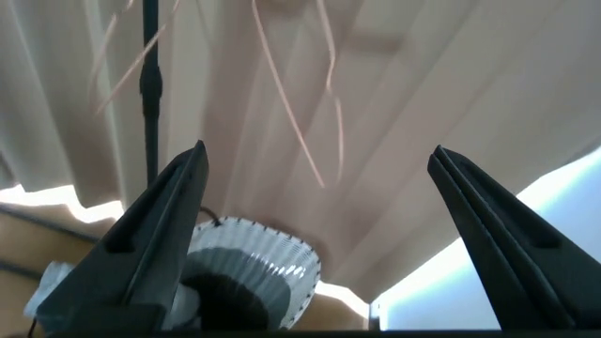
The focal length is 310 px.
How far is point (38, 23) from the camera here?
63.1 cm

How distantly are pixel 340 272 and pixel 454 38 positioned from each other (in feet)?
2.808

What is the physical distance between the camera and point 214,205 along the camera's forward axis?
0.974m

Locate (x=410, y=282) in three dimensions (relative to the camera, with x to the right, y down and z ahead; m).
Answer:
(0.379, 0.385, 1.042)

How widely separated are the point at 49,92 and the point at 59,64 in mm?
88

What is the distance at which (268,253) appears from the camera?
0.844 m

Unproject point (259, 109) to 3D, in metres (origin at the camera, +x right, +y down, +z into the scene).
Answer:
(-0.089, -0.134, 0.686)

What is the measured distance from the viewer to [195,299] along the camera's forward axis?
2.915ft

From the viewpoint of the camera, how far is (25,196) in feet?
3.459

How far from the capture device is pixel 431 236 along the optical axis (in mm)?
901

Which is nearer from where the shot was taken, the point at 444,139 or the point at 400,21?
the point at 400,21

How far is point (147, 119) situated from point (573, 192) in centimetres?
85.4

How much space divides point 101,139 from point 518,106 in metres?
1.040

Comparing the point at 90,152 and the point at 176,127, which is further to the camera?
the point at 90,152

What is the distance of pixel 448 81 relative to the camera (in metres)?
0.573

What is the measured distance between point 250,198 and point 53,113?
1.826 feet

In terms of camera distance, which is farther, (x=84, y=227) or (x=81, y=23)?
(x=84, y=227)

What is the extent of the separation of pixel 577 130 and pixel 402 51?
15.18 inches

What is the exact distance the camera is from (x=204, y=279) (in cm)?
94.0

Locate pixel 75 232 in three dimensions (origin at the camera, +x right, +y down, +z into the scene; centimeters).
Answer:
(-76.6, 21.6, 103.7)

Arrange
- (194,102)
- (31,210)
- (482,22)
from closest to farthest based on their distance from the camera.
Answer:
1. (482,22)
2. (194,102)
3. (31,210)

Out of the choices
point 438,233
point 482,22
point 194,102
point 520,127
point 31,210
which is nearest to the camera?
point 482,22

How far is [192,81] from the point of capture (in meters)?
0.675
